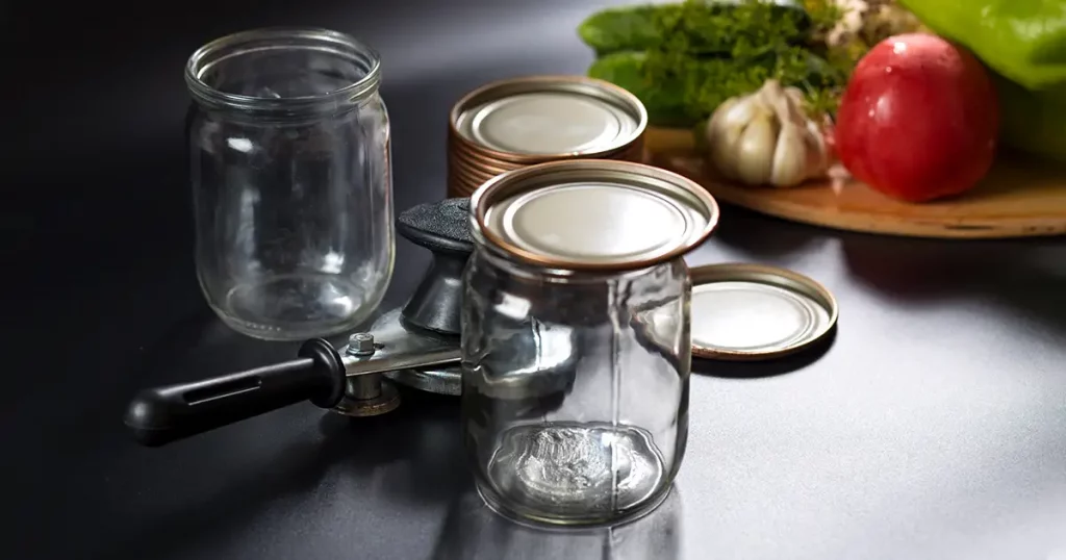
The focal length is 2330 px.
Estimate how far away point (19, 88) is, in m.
1.22
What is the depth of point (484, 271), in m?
0.85
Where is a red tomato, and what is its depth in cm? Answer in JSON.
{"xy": [917, 120], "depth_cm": 107.9}
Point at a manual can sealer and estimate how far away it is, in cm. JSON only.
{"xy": [349, 368], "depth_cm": 91.3}
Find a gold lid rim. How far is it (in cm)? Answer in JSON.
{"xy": [564, 263], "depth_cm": 79.7}
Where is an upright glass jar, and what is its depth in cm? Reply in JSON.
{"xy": [580, 339], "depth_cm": 87.9}
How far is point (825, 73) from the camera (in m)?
1.16
